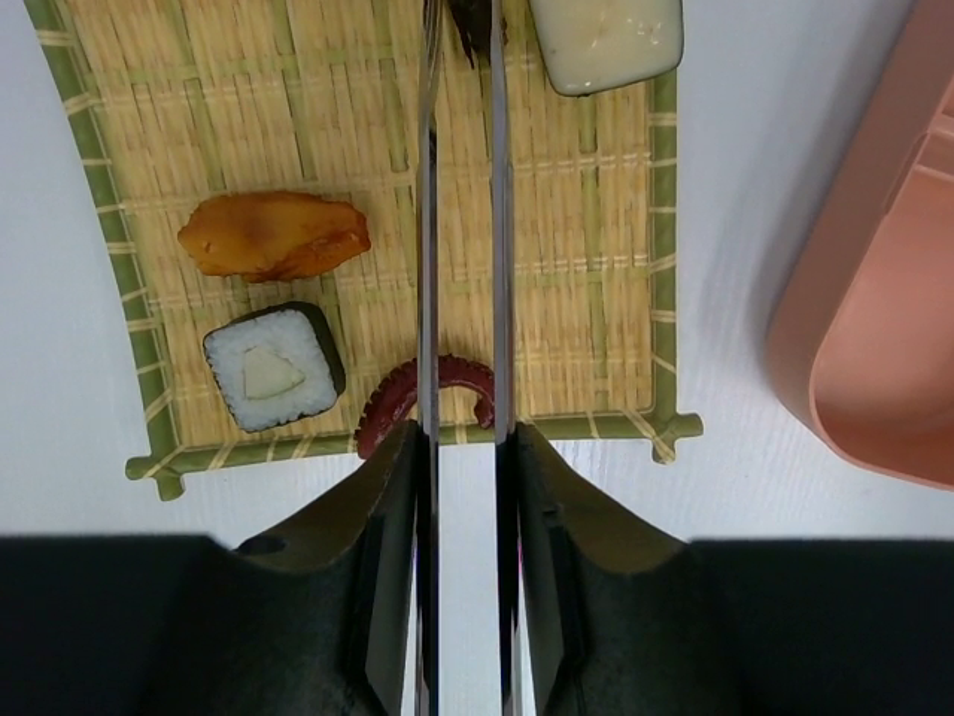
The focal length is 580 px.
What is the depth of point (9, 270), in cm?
22.9
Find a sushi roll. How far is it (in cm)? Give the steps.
Pixel: (273, 367)
Edge pixels: (218, 388), (334, 345)
Span in the image = sqrt((334 - 218)**2 + (388 - 345)**2) = 124 px
Real span ~ 4.4 cm
Depth = focal length * real span / span in the image = 580 * 4.4 / 124 = 20.6 cm
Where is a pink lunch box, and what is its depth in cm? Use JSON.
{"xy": [880, 328], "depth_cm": 23.0}
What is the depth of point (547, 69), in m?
0.181
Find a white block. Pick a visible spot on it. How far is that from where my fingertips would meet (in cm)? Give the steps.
Where the fingertips would meet: pixel (471, 439), depth ~ 14.9 cm
White block: pixel (607, 33), depth ~ 17.3 cm
Forward = object depth - fingertip depth = 17.3 - 14.9 = 2.4 cm
Right of the fingertips ~ 4.0 cm
Down from the fingertips ~ -11.8 cm
Distance = sqrt(forward**2 + right**2 + down**2) = sqrt(2.4**2 + 4.0**2 + (-11.8)**2) = 12.7 cm
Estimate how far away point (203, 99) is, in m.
0.204
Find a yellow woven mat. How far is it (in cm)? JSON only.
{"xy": [596, 343], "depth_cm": 22.7}
